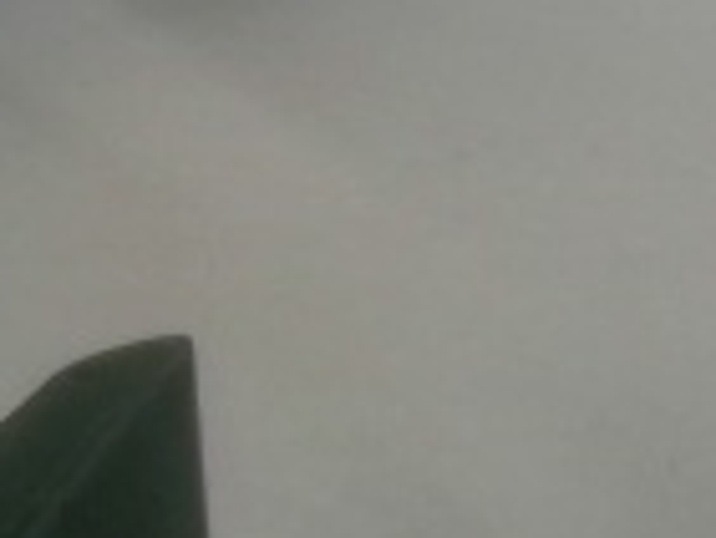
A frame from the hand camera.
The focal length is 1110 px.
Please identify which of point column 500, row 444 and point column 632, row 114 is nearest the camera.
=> point column 500, row 444
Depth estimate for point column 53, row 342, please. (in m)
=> 0.208
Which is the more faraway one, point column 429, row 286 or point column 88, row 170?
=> point column 88, row 170
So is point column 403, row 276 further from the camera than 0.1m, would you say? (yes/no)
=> Yes
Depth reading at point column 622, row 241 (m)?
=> 0.204
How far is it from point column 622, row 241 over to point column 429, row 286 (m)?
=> 0.038
